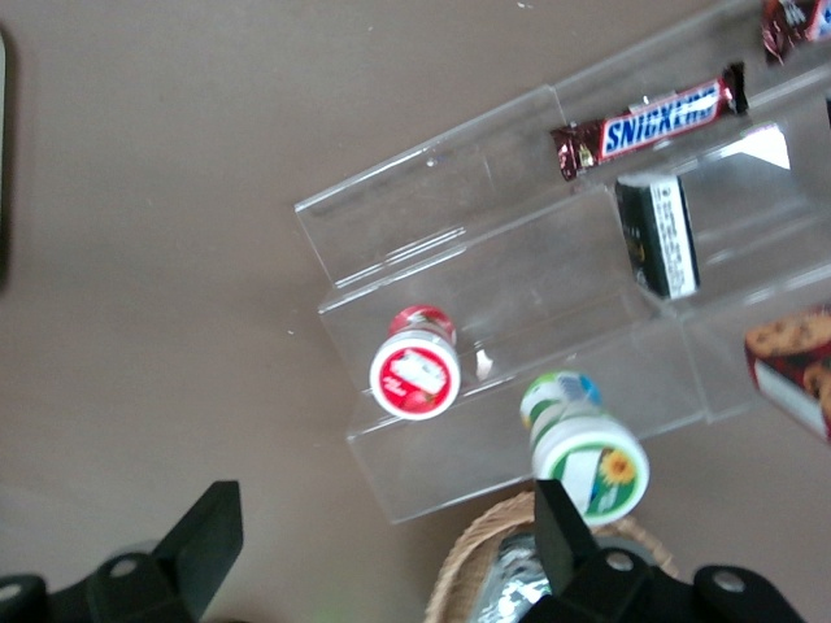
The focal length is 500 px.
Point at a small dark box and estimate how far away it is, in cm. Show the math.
Location: (657, 238)
Edges: (646, 174), (670, 299)
Size in pixels = √((670 − 646)² + (299 − 174)²) = 127 px
Physical size ≈ 7.9 cm
Depth = focal length × physical size / size in pixels = 500 × 7.9 / 127 = 31.1 cm
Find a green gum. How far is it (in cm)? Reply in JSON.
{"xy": [587, 461], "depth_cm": 24.8}
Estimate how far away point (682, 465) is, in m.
0.50
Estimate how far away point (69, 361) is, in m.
0.51
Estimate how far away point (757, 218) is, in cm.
42.4
